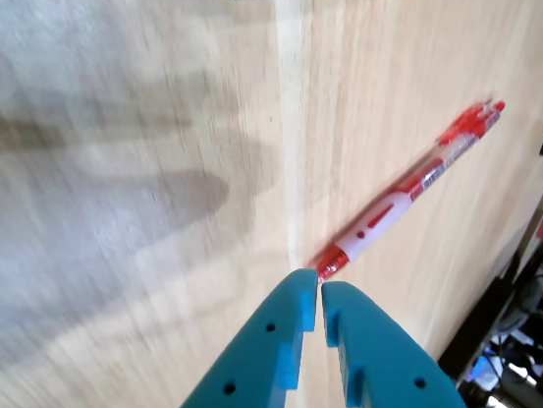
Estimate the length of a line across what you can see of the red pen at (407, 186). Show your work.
True size ≈ 1.9 cm
Endpoints: (399, 178), (417, 197)
Size in pixels = sqrt((417 - 399)^2 + (197 - 178)^2) = 26 px
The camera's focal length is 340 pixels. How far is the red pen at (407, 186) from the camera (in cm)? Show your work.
Depth = focal length * true size / size in pixels = 340 * 1.9 / 26 = 24.8 cm
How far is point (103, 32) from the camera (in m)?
0.100
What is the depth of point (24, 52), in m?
0.091
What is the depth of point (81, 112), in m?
0.105
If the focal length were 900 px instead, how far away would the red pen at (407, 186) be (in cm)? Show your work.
Depth = focal length * true size / size in pixels = 900 * 1.9 / 26 = 65.8 cm
